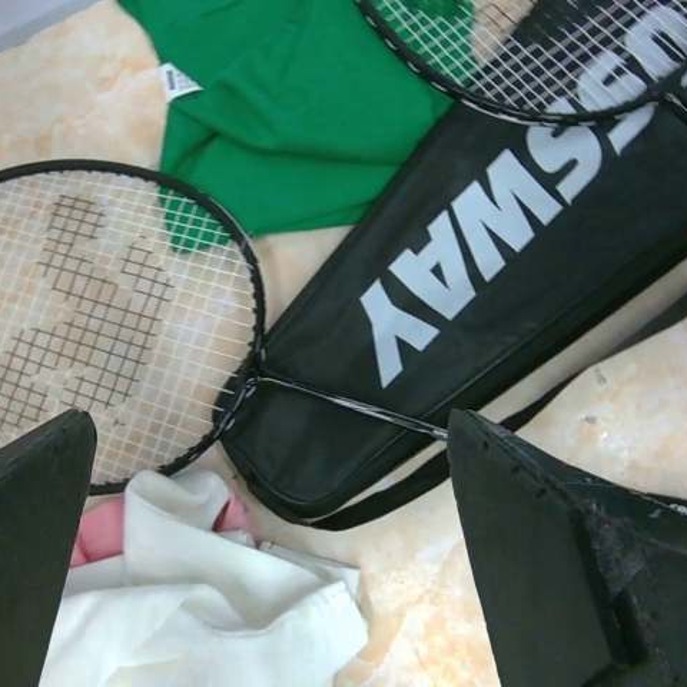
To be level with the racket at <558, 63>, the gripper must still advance 28.7 centimeters.
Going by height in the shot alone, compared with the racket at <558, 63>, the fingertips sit lower.
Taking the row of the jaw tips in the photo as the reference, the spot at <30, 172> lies above it.
